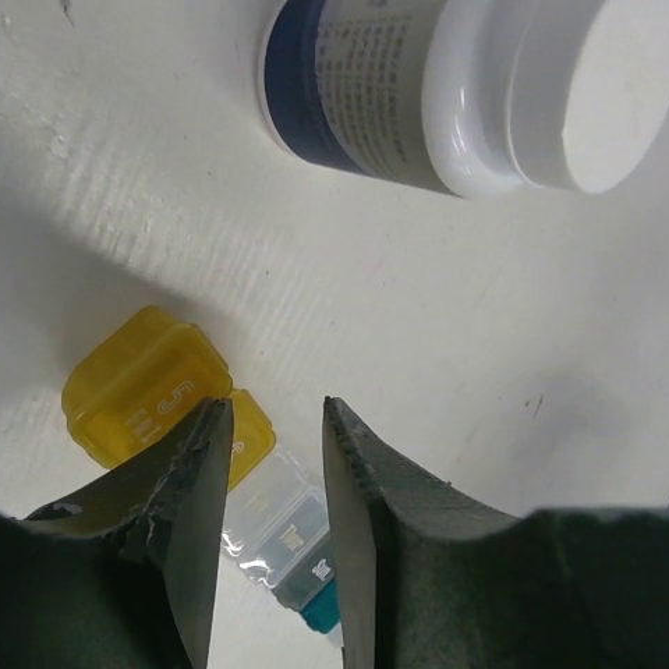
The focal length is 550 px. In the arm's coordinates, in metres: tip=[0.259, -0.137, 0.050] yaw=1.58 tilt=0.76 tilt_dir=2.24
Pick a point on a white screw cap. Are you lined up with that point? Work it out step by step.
White screw cap: pixel (597, 73)
Where the gripper would land if it went straight down: (211, 360)
Offset right in the picture ≈ 0.027 m
Offset up in the picture ≈ 0.082 m
Picture right, in the arm's axes = (cos(yaw), sin(yaw)) = (cos(1.58), sin(1.58)) = (-0.009, 1.000)
Picture up, in the arm's axes = (-sin(yaw), cos(yaw)) = (-1.000, -0.009)
Move = offset right × picture right + offset up × picture up = 0.027 × (-0.009, 1.000) + 0.082 × (-1.000, -0.009) = (-0.082, 0.026) m
Goal = tip + move = (0.259, -0.137) + (-0.082, 0.026) = (0.177, -0.111) m
Distance to move = √((-0.082)² + 0.026²) = 0.086 m
Lined up (within 0.02 m)? 0.086 ≥ 0.02, so no
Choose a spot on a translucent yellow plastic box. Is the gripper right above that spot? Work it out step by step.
Translucent yellow plastic box: pixel (151, 372)
Where the gripper would land if it went straight down: (211, 360)
Offset right in the picture ≈ -0.029 m
Offset up in the picture ≈ 0.014 m (measured parallel to the ground, though from here the point appears below the landing spot)
Picture right, in the arm's axes = (cos(yaw), sin(yaw)) = (cos(1.58), sin(1.58)) = (-0.009, 1.000)
Picture up, in the arm's axes = (-sin(yaw), cos(yaw)) = (-1.000, -0.009)
Move = offset right × picture right + offset up × picture up = -0.029 × (-0.009, 1.000) + 0.014 × (-1.000, -0.009) = (-0.014, -0.029) m
Goal = tip + move = (0.259, -0.137) + (-0.014, -0.029) = (0.245, -0.166) m
Distance to move = √((-0.014)² + (-0.029)²) = 0.032 m
Lined up (within 0.02 m)? 0.032 ≥ 0.02, so no
